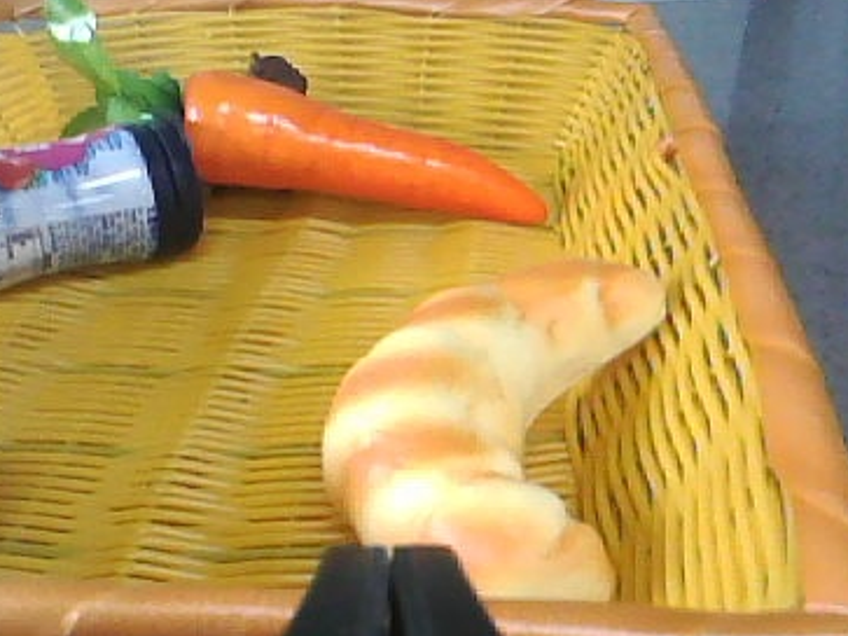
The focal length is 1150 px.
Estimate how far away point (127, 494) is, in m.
0.307
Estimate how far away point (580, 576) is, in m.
0.221
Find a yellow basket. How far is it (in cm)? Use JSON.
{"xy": [157, 515], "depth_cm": 29.9}
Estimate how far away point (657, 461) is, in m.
0.261
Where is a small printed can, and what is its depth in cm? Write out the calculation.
Pixel: (110, 195)
Edge pixels: (61, 138), (86, 265)
Span in the image = √((86 − 61)² + (265 − 138)²) = 129 px
Physical span ≈ 4.3 cm
Depth = focal length × physical span ÷ span in the image = 1150 × 4.3 ÷ 129 = 38.3 cm
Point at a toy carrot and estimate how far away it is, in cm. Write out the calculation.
Pixel: (258, 132)
Edge pixels: (70, 62), (542, 221)
Span in the image = √((542 − 70)² + (221 − 62)²) = 498 px
Physical span ≈ 18.3 cm
Depth = focal length × physical span ÷ span in the image = 1150 × 18.3 ÷ 498 = 42.3 cm
